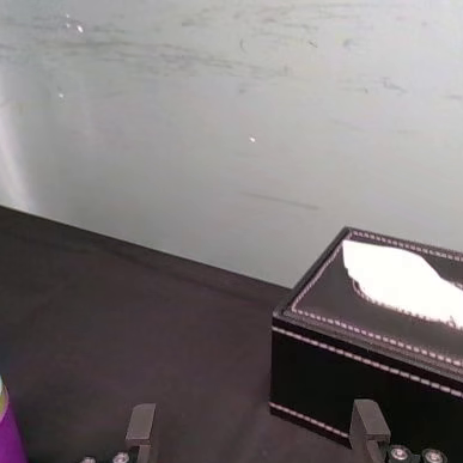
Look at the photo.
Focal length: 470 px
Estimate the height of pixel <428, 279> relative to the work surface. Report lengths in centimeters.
11.1
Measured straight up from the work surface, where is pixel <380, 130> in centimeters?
8.2
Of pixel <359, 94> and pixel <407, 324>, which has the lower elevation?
pixel <407, 324>
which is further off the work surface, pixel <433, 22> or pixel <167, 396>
pixel <433, 22>
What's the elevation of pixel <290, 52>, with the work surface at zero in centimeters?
16.4
